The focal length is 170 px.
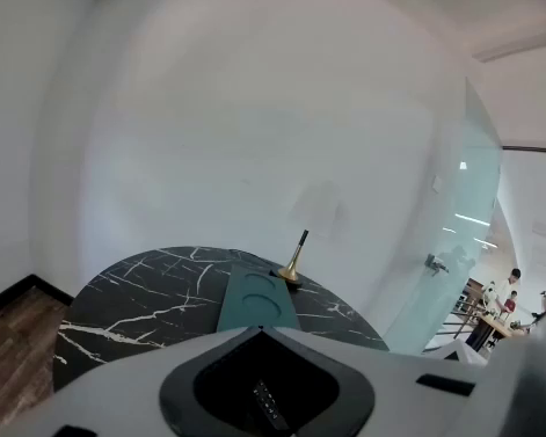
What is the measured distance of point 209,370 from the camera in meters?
0.052

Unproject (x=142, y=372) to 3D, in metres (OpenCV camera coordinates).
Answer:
(-0.049, 0.057, 0.040)

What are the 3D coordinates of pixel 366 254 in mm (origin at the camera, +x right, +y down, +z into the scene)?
(495, 179, 856)

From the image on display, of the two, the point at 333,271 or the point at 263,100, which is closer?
the point at 263,100

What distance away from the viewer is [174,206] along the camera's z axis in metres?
0.662

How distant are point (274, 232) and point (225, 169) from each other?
12.91 inches

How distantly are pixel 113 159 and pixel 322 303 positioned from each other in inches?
40.48

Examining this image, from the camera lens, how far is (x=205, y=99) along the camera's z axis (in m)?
0.616

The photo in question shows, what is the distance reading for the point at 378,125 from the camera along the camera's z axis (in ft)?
2.467

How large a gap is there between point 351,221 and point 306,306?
19.22 inches

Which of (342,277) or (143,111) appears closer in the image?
(143,111)

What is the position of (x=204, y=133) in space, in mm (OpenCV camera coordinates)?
(-264, -342, 640)

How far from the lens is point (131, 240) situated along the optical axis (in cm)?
64.5

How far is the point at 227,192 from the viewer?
2.272 ft

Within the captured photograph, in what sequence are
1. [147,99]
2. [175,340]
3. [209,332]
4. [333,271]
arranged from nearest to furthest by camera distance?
[175,340] < [209,332] < [147,99] < [333,271]

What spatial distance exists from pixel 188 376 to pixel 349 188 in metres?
0.850

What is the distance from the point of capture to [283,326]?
0.271 meters

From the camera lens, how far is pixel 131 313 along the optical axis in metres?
0.231

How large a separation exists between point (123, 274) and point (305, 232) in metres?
0.550

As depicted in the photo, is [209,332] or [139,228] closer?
[209,332]

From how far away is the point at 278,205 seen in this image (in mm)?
736

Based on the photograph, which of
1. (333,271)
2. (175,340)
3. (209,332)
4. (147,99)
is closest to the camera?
(175,340)
